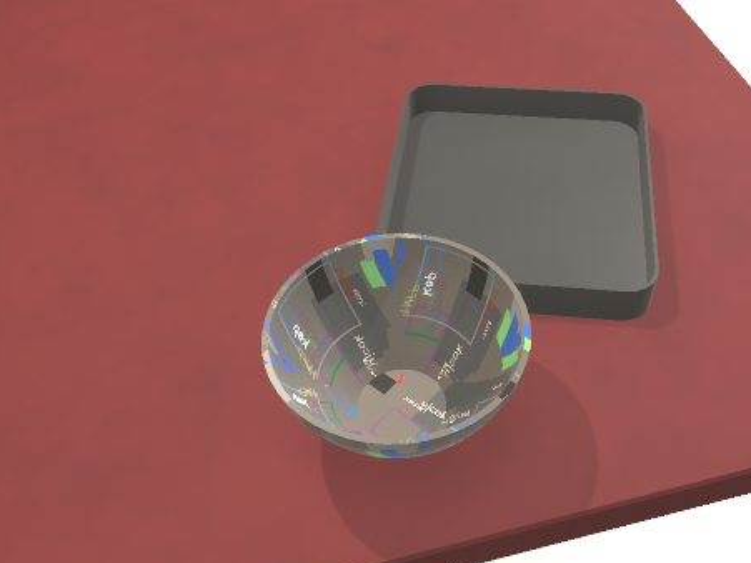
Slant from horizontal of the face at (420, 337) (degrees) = 52
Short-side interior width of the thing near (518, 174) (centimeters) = 17.2
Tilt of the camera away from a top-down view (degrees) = 42
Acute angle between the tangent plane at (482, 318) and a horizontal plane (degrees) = 62
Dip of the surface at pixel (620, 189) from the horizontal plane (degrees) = 0
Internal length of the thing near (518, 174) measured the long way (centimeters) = 19.4
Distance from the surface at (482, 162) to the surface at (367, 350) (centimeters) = 19.7
